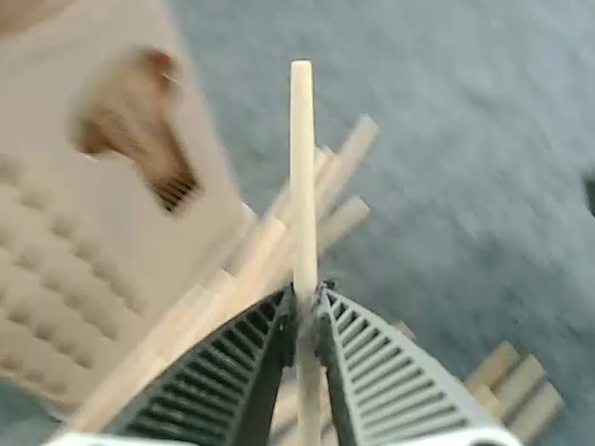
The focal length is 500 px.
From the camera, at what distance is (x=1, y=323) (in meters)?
0.175

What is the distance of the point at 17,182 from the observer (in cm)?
15.6

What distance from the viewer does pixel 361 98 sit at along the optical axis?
347mm

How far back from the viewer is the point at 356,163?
1.023ft

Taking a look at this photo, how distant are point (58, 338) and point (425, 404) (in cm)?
16.1

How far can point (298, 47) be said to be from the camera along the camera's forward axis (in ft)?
1.288

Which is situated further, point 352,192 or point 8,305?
point 352,192

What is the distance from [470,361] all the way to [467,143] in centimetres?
13.9

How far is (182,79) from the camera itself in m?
0.192

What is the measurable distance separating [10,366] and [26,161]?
82mm

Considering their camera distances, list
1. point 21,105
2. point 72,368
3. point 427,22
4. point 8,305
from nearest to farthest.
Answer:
point 21,105 < point 8,305 < point 72,368 < point 427,22

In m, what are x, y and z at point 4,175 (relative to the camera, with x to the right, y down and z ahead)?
(-0.086, -0.014, 0.151)

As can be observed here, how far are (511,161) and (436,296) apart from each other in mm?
101

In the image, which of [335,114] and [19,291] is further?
[335,114]

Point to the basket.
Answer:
(37,257)

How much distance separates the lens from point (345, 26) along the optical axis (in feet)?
1.313

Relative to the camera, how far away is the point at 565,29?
0.358m

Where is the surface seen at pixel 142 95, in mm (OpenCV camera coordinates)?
(-55, -45, 180)
